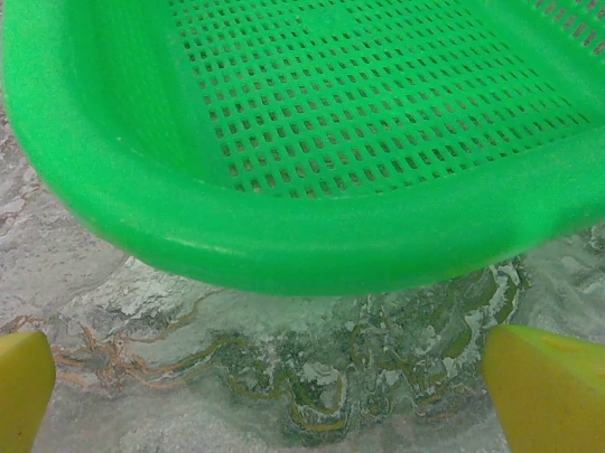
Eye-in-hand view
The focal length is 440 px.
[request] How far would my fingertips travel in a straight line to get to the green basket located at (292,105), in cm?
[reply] 14 centimeters
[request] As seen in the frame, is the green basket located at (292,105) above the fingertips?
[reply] yes
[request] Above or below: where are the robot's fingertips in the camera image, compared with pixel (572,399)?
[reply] above
